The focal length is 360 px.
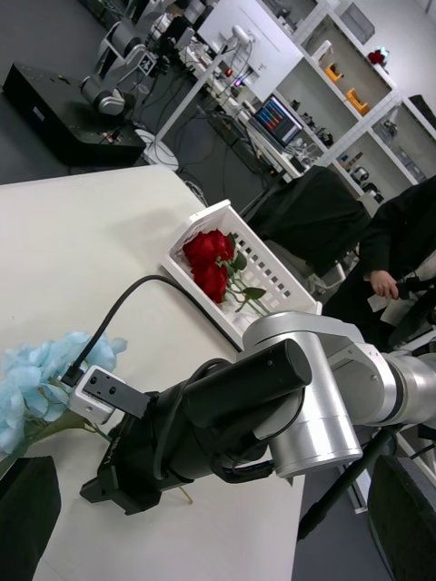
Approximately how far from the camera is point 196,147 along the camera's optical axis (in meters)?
3.69

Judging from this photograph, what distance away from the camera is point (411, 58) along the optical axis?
3.78m

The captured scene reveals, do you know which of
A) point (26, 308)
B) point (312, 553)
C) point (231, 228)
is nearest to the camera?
point (26, 308)

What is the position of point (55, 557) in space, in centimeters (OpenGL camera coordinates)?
(-15.1, -25.3, -33.3)

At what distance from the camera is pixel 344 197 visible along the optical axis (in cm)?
197.7

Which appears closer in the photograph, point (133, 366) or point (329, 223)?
point (133, 366)

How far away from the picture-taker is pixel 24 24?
8.828ft

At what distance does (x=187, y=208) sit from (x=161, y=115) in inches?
112.78

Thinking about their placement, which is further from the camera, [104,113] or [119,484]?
[104,113]

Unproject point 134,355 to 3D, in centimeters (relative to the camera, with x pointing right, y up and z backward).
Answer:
(-12.4, -9.9, -54.4)

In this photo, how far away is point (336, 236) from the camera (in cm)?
203.7

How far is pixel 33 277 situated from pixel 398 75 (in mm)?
4687

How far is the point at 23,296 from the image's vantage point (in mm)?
472

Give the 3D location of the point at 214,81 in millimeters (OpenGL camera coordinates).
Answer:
(-8, 1534, -2583)

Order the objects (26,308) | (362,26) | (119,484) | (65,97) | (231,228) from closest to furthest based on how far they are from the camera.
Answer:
(119,484) < (26,308) < (231,228) < (65,97) < (362,26)

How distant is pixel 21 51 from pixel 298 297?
273.2 cm

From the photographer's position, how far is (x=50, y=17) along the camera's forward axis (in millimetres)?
3104

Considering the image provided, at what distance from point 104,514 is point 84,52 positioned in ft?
12.55

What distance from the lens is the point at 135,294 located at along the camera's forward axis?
0.63 meters

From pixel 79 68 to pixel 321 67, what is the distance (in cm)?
266.3

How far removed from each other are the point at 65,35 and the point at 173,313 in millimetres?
3557

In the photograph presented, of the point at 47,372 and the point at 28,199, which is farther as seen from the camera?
the point at 28,199

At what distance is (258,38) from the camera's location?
227.5 cm
